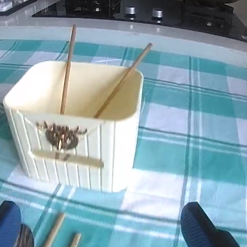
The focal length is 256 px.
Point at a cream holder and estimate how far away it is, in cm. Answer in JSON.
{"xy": [79, 129], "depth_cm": 27.5}
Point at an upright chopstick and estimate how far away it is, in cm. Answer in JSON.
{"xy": [67, 71], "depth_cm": 36.2}
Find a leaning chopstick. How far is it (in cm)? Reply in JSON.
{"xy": [122, 81], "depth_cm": 34.7}
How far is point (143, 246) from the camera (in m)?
0.281
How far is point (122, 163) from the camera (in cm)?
30.9
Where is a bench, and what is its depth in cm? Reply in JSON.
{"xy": [208, 113], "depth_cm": 47.2}
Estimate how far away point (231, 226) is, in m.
0.291
